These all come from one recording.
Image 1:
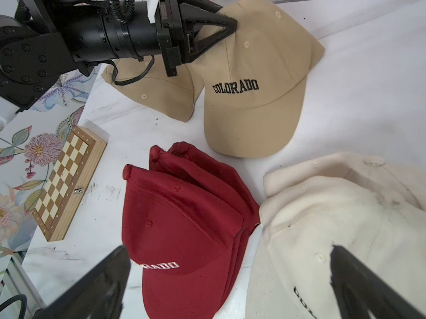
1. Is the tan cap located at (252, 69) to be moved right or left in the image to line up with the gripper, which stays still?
Left
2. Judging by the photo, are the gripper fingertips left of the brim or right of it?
Right
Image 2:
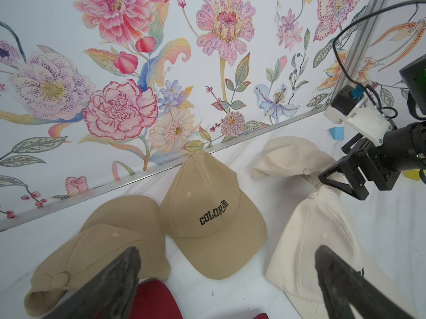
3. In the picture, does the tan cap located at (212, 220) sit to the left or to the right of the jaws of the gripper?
Left
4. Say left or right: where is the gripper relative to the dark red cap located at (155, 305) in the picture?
Right
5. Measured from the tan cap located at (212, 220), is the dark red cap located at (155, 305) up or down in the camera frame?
Down
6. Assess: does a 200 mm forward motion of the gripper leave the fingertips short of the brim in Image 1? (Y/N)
N
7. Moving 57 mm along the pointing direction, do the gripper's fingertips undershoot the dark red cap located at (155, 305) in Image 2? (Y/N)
Y
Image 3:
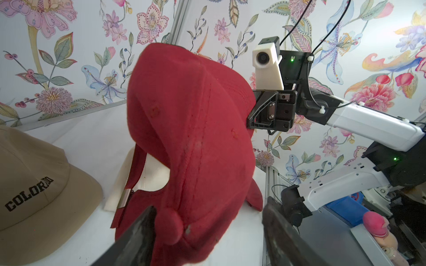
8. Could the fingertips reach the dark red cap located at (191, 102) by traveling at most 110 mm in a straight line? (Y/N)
Y
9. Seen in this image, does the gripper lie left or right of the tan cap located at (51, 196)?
Right
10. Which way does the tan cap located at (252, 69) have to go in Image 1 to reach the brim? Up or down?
Down
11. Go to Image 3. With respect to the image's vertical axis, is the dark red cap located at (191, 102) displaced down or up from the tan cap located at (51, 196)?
Up
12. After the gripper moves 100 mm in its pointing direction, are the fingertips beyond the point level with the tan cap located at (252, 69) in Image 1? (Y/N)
N
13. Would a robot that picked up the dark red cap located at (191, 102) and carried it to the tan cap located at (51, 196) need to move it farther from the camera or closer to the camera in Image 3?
Farther
